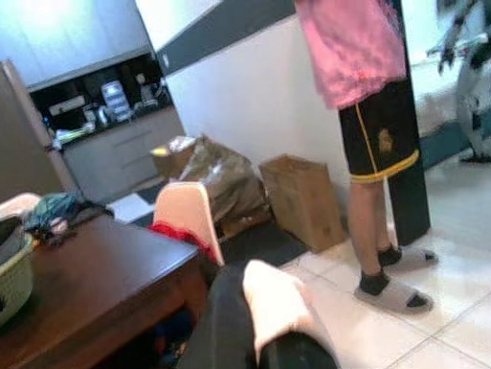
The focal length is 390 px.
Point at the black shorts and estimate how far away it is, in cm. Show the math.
Pixel: (379, 125)
Edge pixels: (374, 94), (387, 176)
Span in the image = sqrt((387 - 374)**2 + (176 - 94)**2) = 83 px
Real span ~ 24.6 cm
Distance from the camera = focal length * real span / span in the image = 390 * 24.6 / 83 = 115.6 cm
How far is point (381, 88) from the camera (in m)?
1.11
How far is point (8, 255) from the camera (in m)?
0.63
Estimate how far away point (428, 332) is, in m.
1.31
